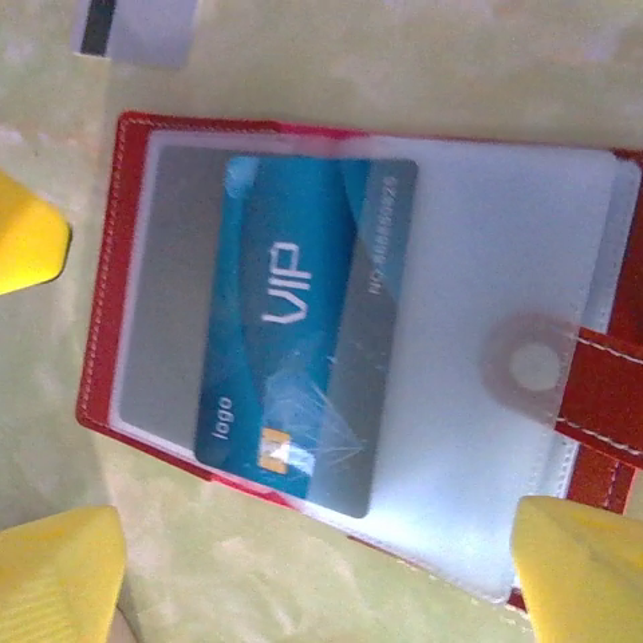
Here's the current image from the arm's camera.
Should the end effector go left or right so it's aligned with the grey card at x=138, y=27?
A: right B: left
B
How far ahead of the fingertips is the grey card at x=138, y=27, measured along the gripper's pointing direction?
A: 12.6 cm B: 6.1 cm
A
